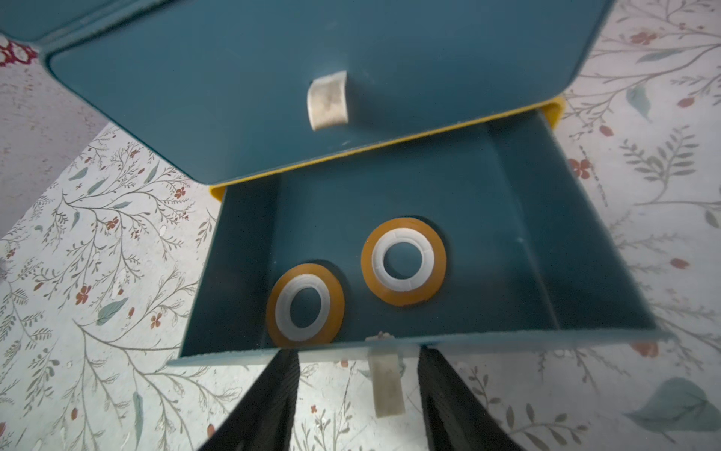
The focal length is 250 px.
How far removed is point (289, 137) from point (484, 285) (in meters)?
0.136

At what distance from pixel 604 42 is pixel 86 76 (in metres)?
0.338

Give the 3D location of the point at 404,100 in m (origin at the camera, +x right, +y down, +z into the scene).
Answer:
(0.019, -0.047, 0.104)

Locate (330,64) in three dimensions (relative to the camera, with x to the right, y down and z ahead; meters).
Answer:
(-0.010, -0.053, 0.091)

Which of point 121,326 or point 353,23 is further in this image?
point 121,326

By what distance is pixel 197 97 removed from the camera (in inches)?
3.90

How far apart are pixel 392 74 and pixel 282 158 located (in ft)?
0.216

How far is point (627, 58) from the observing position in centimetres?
19.7

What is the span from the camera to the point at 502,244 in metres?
0.159

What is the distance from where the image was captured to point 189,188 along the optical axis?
27.9cm

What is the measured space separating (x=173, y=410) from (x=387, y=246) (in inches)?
7.25

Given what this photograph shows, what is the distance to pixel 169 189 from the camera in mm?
286

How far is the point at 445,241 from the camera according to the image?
171 millimetres

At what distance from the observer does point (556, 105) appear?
11.3cm

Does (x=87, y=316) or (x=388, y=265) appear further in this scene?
(x=87, y=316)

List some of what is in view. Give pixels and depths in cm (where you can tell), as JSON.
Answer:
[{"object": "bottom drawer", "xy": [566, 253]}, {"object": "pale tab handle", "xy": [385, 383], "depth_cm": 10.3}]

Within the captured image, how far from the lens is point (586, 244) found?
10.8 centimetres
